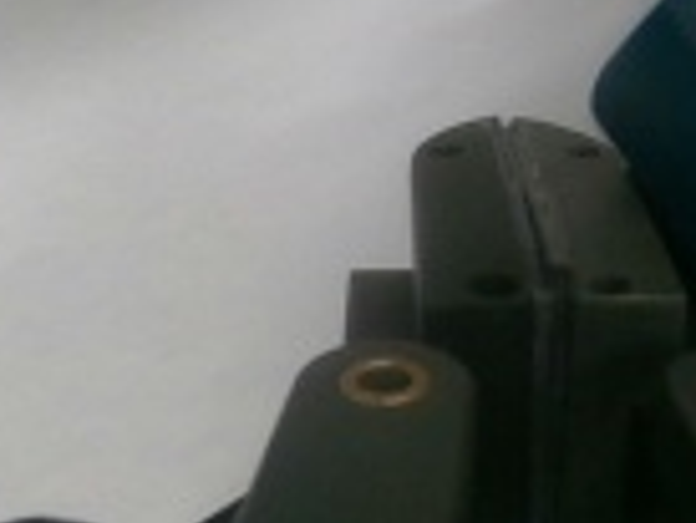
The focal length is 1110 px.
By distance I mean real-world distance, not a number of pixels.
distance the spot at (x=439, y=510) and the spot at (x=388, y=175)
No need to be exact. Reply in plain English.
The distance is about 0.08 m.
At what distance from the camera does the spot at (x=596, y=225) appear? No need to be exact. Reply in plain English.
0.09 m.
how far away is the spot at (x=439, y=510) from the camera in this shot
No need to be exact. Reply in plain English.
I'd estimate 0.07 m.
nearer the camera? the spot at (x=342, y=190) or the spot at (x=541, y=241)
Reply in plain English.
Going with the spot at (x=541, y=241).
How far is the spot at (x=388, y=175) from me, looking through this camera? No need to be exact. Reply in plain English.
The spot at (x=388, y=175) sits about 0.14 m away.
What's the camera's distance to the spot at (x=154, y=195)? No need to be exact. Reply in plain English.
Estimated at 0.14 m.
